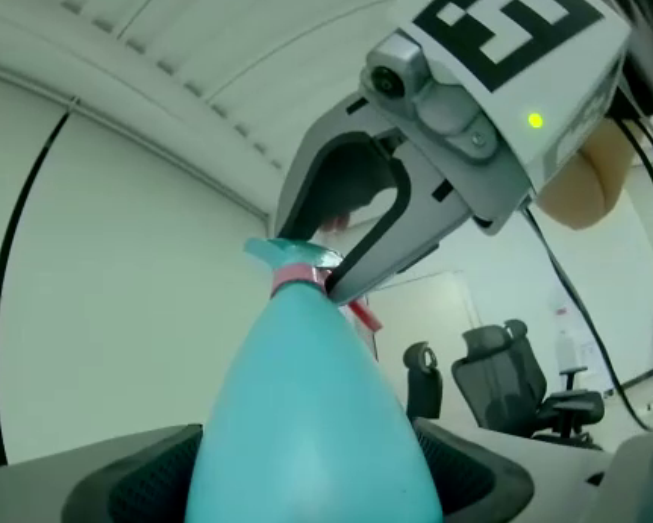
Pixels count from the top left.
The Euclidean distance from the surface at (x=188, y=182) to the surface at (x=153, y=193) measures 0.341 m.
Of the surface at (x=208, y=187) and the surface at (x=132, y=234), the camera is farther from the surface at (x=208, y=187).
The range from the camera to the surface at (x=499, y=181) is 0.094 m.
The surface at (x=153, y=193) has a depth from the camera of 1.173 m.
